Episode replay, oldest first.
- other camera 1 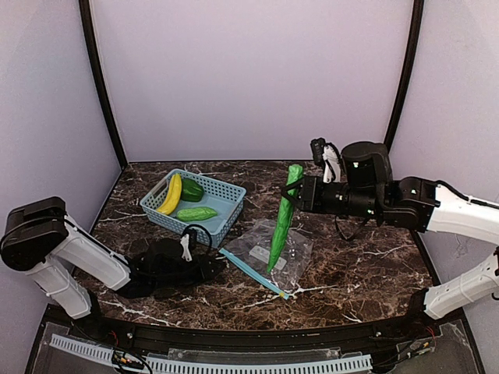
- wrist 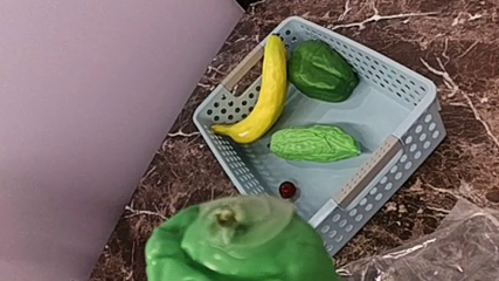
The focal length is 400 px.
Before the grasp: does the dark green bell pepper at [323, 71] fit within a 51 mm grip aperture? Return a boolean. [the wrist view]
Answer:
False
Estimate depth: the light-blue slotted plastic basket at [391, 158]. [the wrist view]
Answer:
353 mm
